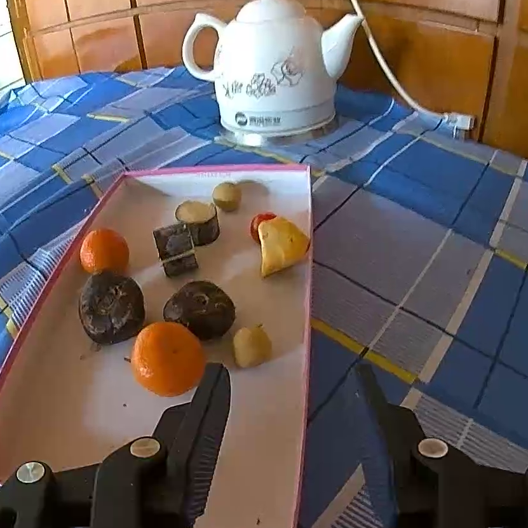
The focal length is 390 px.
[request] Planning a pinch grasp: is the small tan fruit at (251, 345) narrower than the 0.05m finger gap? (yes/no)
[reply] yes
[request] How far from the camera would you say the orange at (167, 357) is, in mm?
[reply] 195mm
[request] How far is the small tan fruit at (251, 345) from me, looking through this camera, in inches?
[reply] 8.6in
